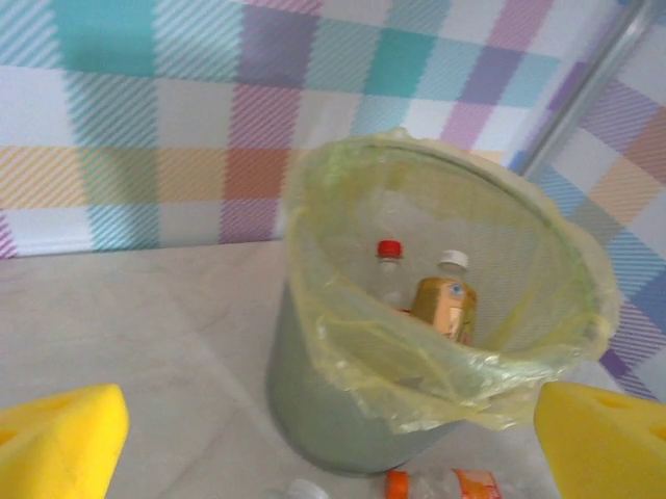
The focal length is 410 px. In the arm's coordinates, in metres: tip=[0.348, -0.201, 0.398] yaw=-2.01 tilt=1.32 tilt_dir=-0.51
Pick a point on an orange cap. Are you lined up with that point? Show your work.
Orange cap: pixel (396, 478)
Spot straight below the gripper: below the picture
Offset right in the picture ≈ 0.170 m
Offset up in the picture ≈ 0.118 m
Picture right, in the arm's axes = (cos(yaw), sin(yaw)) = (cos(-2.01), sin(-2.01)) = (-0.425, -0.905)
Picture up, in the arm's axes = (-sin(yaw), cos(yaw)) = (0.905, -0.425)
Move = offset right × picture right + offset up × picture up = 0.170 × (-0.425, -0.905) + 0.118 × (0.905, -0.425) = (0.035, -0.204) m
New position = tip + move = (0.348, -0.201) + (0.035, -0.204) = (0.383, -0.405) m
Length of the move = √(0.035² + (-0.204)²) = 0.207 m
Lined up (within 0.02 m)? 0.207 ≥ 0.02, so no
